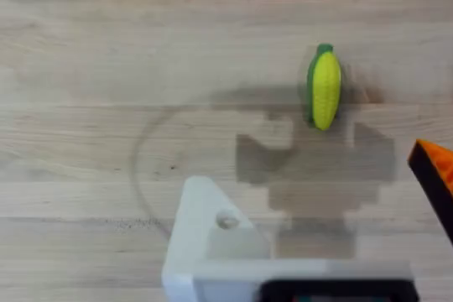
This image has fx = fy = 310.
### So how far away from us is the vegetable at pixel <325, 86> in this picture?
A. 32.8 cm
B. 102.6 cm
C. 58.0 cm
A.

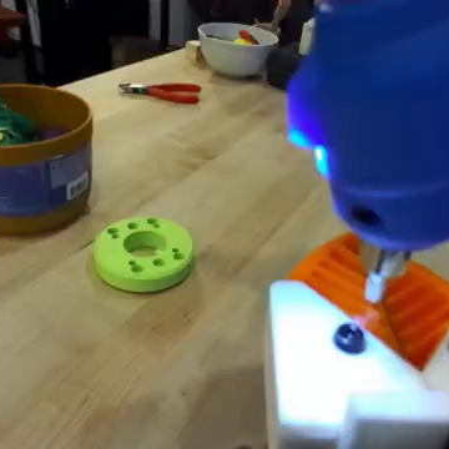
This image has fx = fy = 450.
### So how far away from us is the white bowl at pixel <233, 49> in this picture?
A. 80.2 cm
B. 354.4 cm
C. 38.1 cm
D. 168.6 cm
A.

